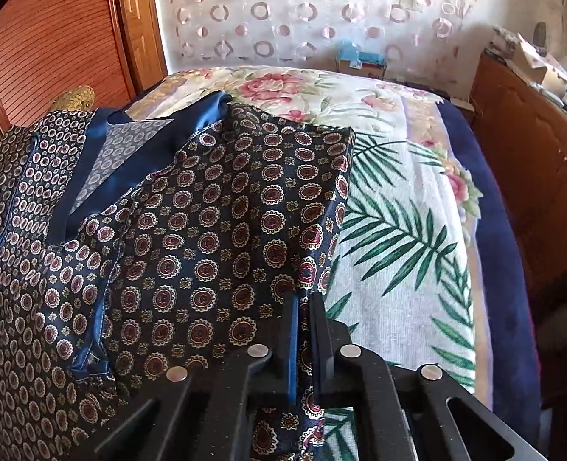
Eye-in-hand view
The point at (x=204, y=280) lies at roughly 15.2 centimetres from the camera.
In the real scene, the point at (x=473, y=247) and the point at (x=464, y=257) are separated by 40.8 centimetres, point to point.
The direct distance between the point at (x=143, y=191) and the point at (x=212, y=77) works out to 108.1 centimetres.
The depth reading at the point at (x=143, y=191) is 19.9 centimetres.
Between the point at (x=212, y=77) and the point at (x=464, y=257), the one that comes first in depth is the point at (x=464, y=257).
